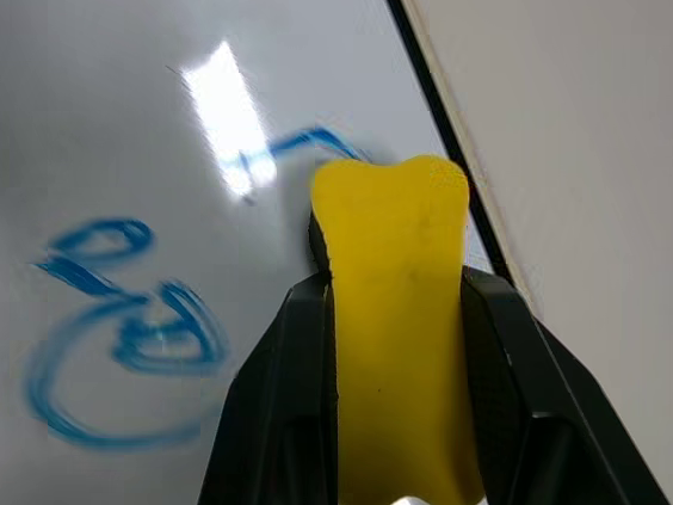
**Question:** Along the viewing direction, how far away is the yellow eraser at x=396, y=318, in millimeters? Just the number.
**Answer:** 85

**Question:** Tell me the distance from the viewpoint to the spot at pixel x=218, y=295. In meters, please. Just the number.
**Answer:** 0.110

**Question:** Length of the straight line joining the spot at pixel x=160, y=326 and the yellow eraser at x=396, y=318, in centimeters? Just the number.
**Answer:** 5.5

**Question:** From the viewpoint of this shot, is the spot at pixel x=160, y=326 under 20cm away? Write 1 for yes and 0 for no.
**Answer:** 1

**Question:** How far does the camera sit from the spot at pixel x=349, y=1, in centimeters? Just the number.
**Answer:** 12.5

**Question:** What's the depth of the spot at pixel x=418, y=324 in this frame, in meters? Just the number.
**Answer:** 0.085

